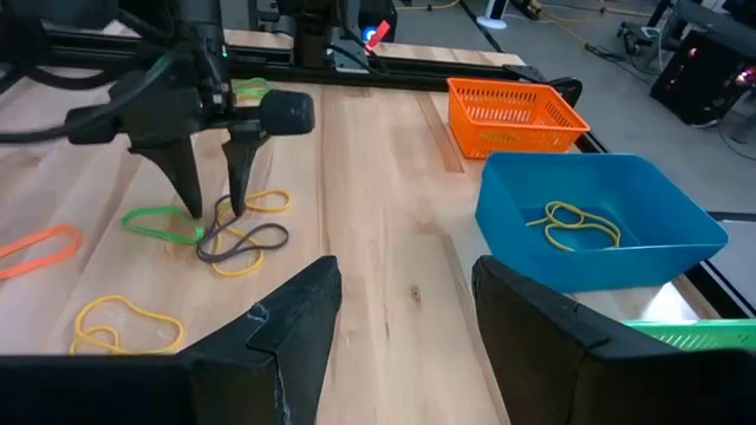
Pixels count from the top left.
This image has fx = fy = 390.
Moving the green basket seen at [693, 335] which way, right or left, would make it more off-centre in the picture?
Right
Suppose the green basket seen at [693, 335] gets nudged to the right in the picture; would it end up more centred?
No
